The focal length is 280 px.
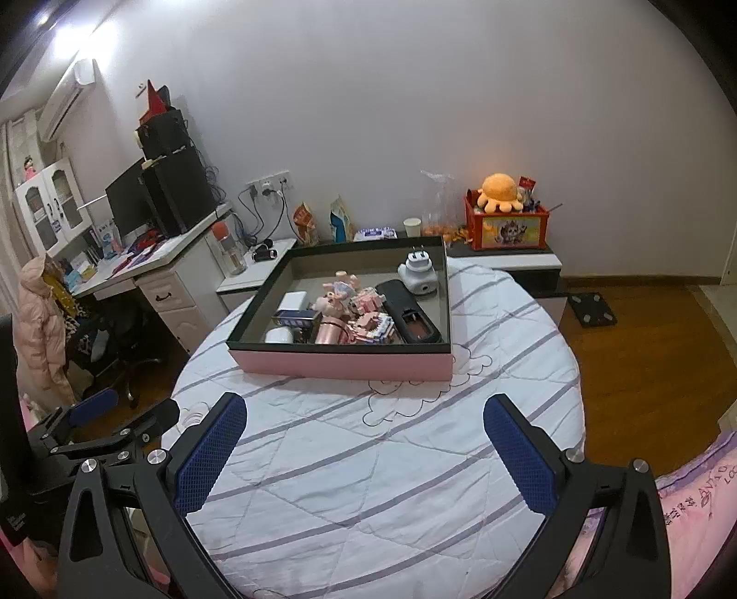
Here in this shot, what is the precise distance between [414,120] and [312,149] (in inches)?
17.99

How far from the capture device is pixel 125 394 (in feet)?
4.505

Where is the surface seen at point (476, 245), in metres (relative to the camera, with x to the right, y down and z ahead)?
(0.457, -0.284, 1.055)

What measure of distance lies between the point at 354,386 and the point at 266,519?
0.599 feet

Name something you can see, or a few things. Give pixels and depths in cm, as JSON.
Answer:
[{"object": "black remote", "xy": [408, 311], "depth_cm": 37.7}, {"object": "white plug adapter", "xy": [419, 273], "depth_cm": 40.2}]

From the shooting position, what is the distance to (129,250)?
125.6cm

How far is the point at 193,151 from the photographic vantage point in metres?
1.014

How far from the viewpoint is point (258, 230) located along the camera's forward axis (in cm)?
137.9

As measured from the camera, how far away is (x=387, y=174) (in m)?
1.125

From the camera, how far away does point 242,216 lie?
52.47 inches

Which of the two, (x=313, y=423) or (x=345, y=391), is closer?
(x=313, y=423)

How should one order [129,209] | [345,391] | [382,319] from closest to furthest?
[345,391] → [382,319] → [129,209]

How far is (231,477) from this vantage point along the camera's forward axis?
0.255 meters

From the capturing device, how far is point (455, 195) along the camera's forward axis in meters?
1.131

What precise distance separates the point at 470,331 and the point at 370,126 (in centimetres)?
103.5

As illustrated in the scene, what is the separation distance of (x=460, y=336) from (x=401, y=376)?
98 mm

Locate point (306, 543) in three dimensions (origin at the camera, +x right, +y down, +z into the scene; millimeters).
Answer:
(-52, 206, 193)
